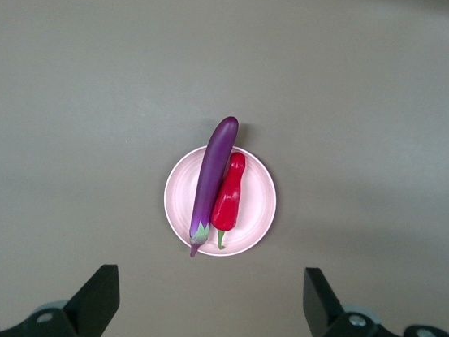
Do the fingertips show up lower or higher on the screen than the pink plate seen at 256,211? lower
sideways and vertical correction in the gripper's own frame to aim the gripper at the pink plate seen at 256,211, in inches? 2.2 right and 2.1 down
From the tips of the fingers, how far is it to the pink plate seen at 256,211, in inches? 16.0
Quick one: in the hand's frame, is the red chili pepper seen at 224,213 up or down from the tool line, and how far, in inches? 1.9 down
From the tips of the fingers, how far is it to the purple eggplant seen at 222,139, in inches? 14.1
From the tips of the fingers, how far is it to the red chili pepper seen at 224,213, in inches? 14.2
